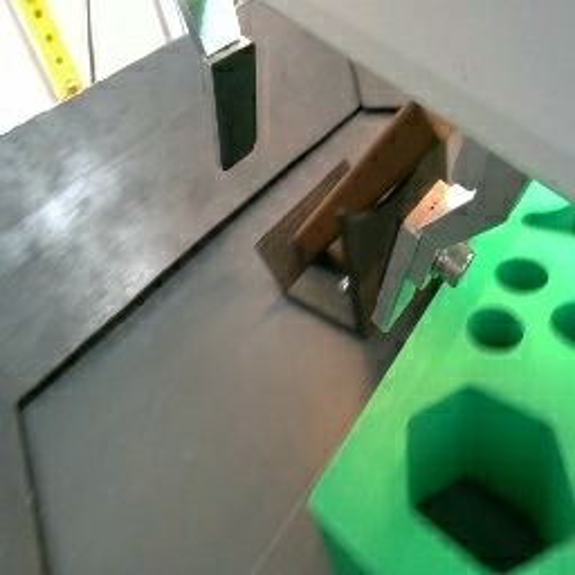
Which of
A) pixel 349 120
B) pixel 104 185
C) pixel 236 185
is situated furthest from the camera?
pixel 349 120

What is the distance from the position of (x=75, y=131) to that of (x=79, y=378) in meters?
0.22

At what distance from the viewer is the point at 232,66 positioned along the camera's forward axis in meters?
0.14

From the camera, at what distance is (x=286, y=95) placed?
19.39 inches

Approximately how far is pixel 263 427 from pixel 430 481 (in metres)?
0.10

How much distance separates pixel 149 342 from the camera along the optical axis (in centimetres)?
31.9

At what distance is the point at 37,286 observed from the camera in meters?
0.34

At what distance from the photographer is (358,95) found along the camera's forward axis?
1.740ft

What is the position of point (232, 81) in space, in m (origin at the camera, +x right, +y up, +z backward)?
(-0.020, 0.065, -0.145)

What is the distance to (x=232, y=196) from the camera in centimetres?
42.4

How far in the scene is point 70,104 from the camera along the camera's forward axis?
15.88 inches

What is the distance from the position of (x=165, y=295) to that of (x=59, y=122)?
19.8 centimetres

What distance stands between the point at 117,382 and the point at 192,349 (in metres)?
0.07

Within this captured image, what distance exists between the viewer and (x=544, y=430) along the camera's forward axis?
0.404 feet

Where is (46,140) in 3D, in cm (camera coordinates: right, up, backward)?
(-25.9, 12.4, -38.4)

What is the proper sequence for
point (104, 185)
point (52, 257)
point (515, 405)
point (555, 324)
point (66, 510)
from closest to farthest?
point (515, 405) → point (555, 324) → point (66, 510) → point (52, 257) → point (104, 185)

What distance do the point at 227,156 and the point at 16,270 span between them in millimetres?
291

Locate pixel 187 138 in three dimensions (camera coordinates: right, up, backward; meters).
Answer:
(-0.114, 0.140, -0.431)

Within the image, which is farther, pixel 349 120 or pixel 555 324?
pixel 349 120

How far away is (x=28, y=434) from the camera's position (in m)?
0.29

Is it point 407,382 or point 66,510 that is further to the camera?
point 66,510

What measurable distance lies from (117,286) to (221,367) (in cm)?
15.7

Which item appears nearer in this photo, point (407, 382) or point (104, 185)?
point (407, 382)
